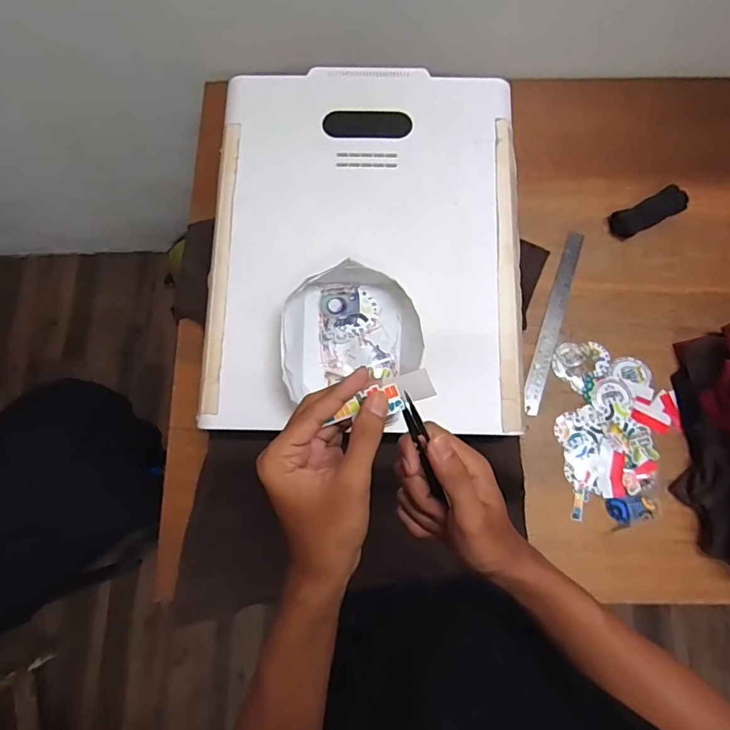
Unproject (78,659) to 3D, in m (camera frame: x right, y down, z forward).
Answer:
(-0.833, 0.854, 1.359)

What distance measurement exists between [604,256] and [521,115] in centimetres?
30.1

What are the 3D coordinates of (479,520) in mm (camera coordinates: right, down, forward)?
(80, 108, 327)

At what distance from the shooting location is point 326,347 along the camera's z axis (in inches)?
22.87

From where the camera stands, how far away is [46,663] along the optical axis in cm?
130.6

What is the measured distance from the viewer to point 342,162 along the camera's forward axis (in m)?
0.642

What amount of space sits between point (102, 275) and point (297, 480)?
167.0 cm

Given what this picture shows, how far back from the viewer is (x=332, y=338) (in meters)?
0.580

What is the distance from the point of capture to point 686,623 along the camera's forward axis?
1365 mm

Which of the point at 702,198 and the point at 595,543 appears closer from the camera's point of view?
the point at 595,543

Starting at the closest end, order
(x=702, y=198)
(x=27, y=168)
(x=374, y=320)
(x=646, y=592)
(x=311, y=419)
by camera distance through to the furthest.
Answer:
(x=311, y=419) → (x=374, y=320) → (x=646, y=592) → (x=702, y=198) → (x=27, y=168)

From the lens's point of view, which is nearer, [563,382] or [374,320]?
[374,320]

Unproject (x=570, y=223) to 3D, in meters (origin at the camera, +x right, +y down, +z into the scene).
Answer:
(0.350, -0.241, 0.800)

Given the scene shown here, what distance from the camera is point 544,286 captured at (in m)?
0.779

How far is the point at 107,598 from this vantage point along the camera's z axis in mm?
1397

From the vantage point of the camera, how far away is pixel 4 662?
51.13 inches

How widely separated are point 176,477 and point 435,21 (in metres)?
1.025

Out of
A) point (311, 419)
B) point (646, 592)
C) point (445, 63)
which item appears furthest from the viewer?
point (445, 63)

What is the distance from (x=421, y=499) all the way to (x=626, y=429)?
0.513m

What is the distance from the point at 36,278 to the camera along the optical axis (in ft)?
5.534

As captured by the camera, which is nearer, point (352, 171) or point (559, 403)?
point (352, 171)

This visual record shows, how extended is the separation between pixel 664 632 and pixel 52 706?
1754 mm

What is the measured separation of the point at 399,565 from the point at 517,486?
21.3 centimetres
